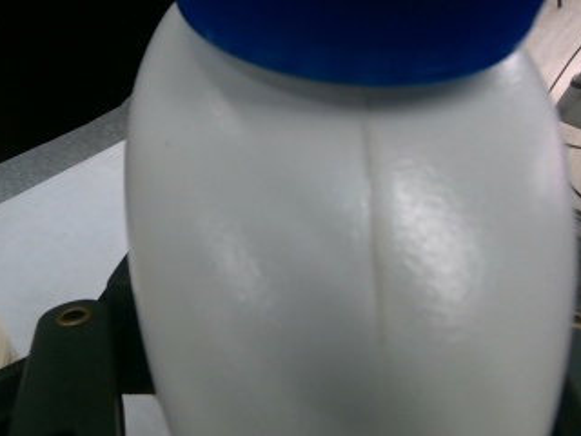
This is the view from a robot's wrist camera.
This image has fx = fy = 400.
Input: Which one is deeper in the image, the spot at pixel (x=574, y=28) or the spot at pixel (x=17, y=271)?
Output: the spot at pixel (x=574, y=28)
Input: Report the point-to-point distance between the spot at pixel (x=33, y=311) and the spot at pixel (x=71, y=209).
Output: 5 inches
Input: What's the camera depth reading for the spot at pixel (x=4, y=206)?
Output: 16 inches
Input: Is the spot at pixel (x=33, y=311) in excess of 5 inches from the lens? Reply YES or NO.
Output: YES
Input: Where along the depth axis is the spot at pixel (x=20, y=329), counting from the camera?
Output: 12 inches
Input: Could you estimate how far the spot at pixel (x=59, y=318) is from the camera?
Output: 3 inches
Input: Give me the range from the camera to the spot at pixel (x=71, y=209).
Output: 16 inches
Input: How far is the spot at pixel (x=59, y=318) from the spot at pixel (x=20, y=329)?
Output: 12 inches
